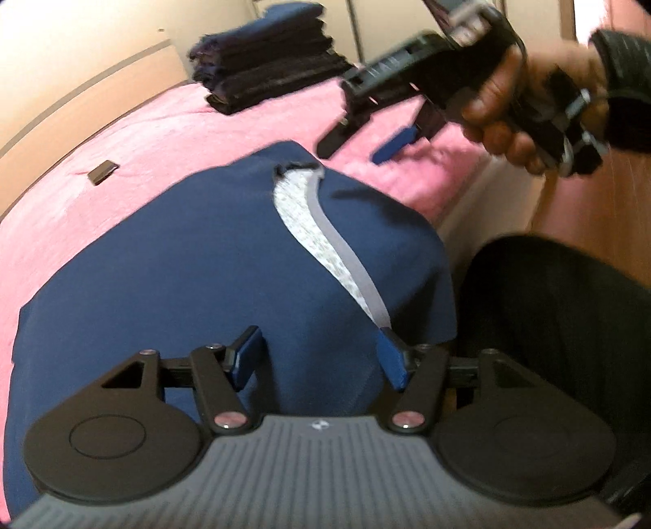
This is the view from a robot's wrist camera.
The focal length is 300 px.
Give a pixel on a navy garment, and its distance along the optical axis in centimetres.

194,267, 24.2 centimeters

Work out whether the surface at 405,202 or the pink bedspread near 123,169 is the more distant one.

the pink bedspread near 123,169

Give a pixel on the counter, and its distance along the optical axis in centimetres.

I can't spot any counter.

